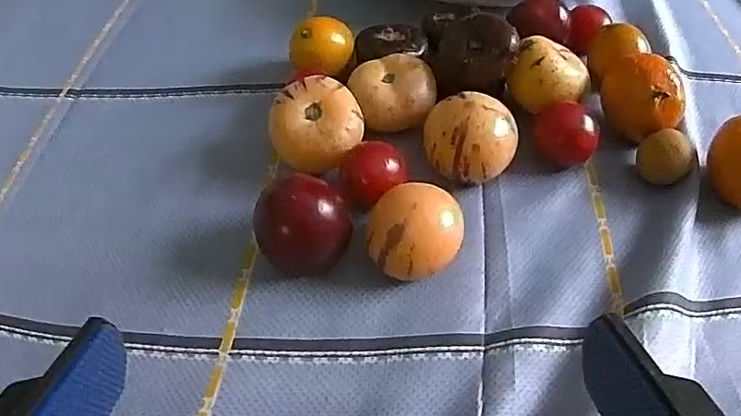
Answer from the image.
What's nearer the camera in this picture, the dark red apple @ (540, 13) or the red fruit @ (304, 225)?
The red fruit.
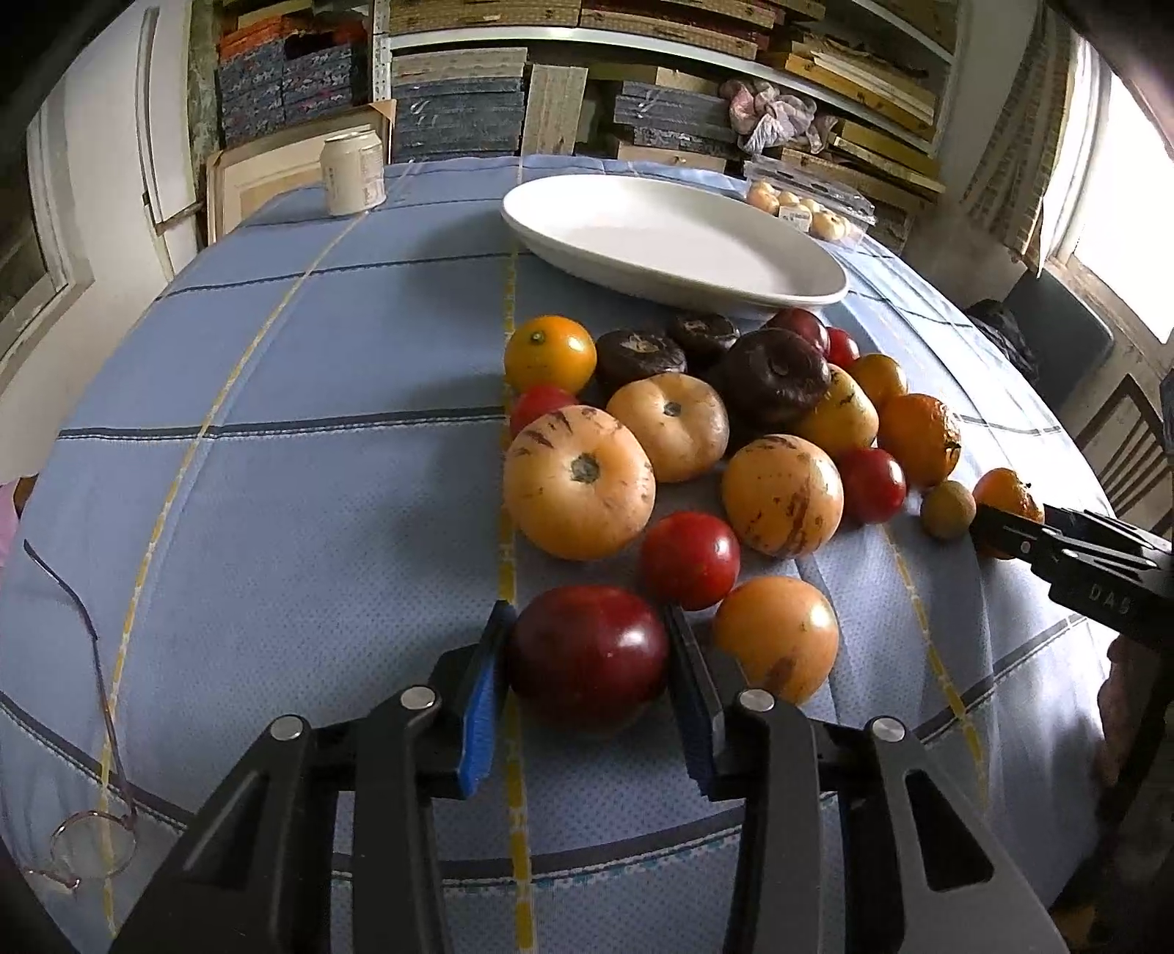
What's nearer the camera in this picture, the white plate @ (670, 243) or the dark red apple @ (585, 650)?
The dark red apple.
